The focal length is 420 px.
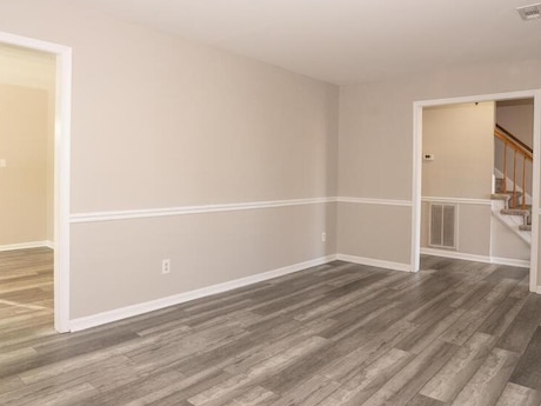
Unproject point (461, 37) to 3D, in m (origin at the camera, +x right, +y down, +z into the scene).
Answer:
(1.75, -1.52, 3.79)

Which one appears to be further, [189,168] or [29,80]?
[29,80]

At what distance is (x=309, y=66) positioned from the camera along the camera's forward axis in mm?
4882

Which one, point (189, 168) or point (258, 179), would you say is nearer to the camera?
point (189, 168)

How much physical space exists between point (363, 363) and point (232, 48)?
3152 millimetres

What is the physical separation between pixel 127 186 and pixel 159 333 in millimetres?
1243

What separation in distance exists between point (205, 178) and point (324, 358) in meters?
2.11

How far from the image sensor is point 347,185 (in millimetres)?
6037

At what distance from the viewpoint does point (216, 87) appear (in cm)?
424

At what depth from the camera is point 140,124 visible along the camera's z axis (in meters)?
3.59

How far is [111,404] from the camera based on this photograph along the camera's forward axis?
7.48 feet

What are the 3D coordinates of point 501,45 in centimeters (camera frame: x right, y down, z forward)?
(223, -153, 402)

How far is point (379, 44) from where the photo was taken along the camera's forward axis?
13.2 feet

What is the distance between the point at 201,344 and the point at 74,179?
1.59 m

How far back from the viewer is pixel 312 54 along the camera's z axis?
438 cm

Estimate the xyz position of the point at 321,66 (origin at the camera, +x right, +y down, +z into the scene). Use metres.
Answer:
(0.61, -1.62, 4.87)

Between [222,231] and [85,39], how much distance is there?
224cm

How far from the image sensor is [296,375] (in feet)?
8.71

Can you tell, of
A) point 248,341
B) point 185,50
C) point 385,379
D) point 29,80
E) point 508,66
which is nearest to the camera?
point 385,379

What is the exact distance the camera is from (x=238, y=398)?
2.38m

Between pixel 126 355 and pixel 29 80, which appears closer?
pixel 126 355

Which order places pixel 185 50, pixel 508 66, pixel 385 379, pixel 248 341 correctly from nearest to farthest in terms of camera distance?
1. pixel 385 379
2. pixel 248 341
3. pixel 185 50
4. pixel 508 66

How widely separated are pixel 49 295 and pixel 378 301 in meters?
3.27
